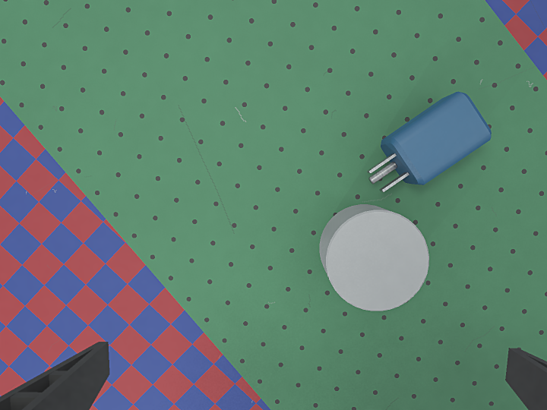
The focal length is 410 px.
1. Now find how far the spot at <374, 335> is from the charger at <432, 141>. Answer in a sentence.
The straight-line distance between the charger at <432, 141> and the spot at <374, 335> is 4.9 in.
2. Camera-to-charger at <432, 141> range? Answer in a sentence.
The range from the camera to the charger at <432, 141> is 8.6 in.
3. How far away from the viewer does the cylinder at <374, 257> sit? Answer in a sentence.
Looking through the camera, the cylinder at <374, 257> is about 8.6 in away.
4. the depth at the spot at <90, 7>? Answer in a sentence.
The camera sees the spot at <90, 7> at a depth of 9.8 in.
